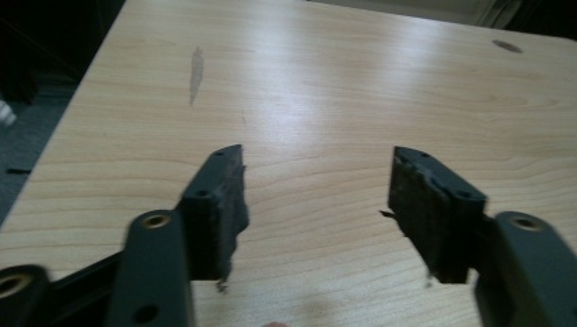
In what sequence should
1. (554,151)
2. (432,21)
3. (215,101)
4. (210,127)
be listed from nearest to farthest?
(210,127) < (215,101) < (554,151) < (432,21)

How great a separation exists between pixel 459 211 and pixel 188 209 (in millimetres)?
65

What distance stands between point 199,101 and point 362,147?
119 millimetres

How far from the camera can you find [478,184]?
0.20 metres

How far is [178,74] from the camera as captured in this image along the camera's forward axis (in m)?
0.23

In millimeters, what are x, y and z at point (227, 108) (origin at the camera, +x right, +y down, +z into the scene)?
(-43, -39, 209)

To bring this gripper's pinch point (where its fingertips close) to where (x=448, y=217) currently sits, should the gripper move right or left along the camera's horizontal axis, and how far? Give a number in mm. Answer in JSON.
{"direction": "right", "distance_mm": 29}

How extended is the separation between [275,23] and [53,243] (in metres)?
0.31

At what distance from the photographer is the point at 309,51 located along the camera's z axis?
306 mm

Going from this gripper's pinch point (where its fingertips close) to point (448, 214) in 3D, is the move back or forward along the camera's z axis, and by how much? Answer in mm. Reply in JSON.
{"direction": "back", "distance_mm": 42}

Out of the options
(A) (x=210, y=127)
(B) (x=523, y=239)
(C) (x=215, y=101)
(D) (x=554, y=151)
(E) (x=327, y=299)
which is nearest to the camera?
(B) (x=523, y=239)

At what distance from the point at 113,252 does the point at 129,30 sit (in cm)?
22.5

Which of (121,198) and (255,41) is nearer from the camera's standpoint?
(121,198)

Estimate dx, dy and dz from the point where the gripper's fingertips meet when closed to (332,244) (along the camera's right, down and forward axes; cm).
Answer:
(1.2, 3.2, 3.1)

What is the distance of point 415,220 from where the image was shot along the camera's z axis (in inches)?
3.43

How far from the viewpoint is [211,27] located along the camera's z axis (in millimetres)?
303

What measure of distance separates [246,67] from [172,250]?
0.22 metres

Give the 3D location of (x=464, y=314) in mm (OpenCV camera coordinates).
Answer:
(79, 67, 131)

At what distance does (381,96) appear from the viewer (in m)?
0.27

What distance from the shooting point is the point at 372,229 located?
0.16 meters

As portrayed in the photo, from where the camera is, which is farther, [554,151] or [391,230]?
[554,151]

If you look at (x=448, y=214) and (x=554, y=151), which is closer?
(x=448, y=214)

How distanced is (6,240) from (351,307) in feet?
0.47

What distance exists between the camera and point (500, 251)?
62 mm

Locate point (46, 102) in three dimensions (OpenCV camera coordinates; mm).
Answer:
(-853, -215, 1034)

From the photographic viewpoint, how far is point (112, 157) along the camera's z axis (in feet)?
0.52

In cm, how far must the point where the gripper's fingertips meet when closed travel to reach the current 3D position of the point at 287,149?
7.8
